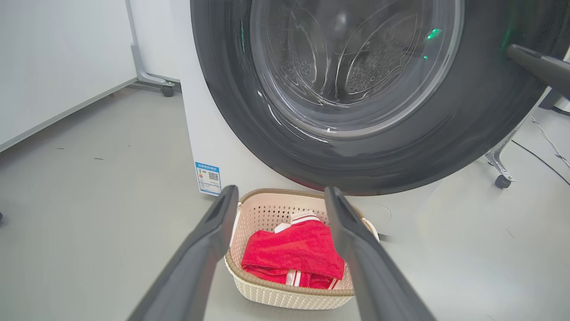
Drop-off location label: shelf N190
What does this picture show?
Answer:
Gripper fingers reach toward a cream basket holding red and white fabric, on a grey floor in front of a white washing machine with a dark round door.
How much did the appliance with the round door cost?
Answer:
The photo doesn't show what it cost, so I can't tell.
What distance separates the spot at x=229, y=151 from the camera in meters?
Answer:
0.474
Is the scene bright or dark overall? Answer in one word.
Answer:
Bright
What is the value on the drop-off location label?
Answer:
N190
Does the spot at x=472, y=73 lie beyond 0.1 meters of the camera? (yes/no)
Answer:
Yes
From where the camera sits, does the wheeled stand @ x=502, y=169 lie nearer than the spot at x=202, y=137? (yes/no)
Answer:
No
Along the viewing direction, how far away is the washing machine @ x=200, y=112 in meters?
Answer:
0.426
